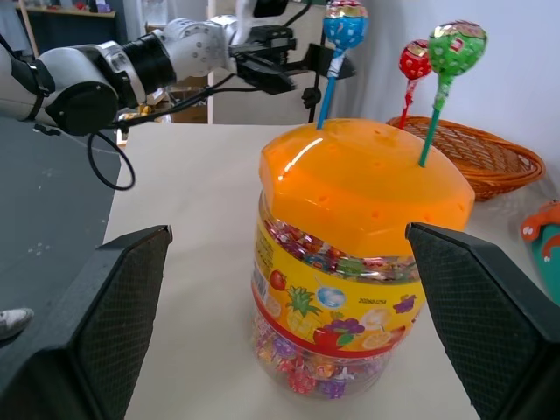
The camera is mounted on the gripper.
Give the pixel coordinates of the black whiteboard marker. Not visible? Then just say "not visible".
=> not visible
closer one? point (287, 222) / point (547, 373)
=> point (547, 373)
